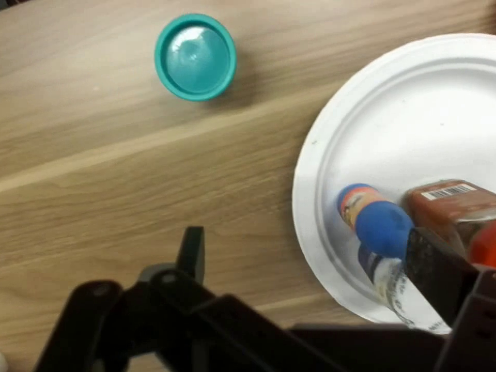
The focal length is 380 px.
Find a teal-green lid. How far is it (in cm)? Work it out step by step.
Position in the image: (195, 49)
Edges: (155, 57), (235, 57)
Apparent size = 235 - 155 = 80 px
True size ≈ 4.9 cm
Depth = focal length · true size / apparent size = 380 · 4.9 / 80 = 23.3 cm
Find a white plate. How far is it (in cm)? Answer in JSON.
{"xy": [448, 111], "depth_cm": 27.4}
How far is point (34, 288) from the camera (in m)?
0.343
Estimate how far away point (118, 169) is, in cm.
30.9
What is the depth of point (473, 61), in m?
0.253
